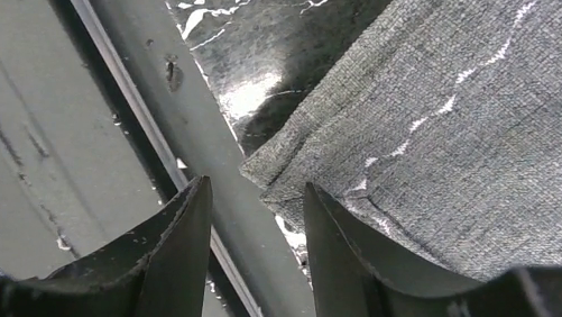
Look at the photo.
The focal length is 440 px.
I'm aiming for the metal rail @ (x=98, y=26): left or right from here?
left
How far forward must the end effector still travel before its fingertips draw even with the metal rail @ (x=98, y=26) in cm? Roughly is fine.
6
